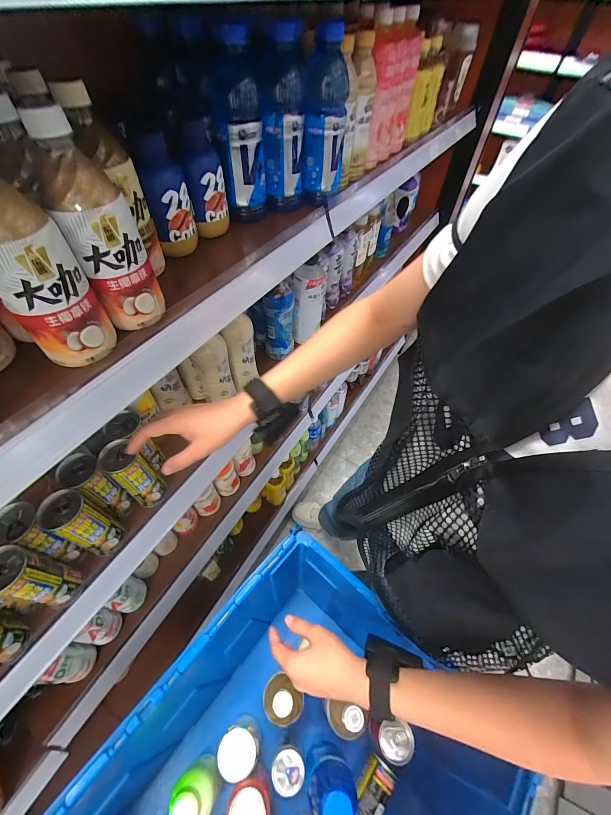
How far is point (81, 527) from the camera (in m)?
0.45
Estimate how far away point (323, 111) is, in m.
0.48
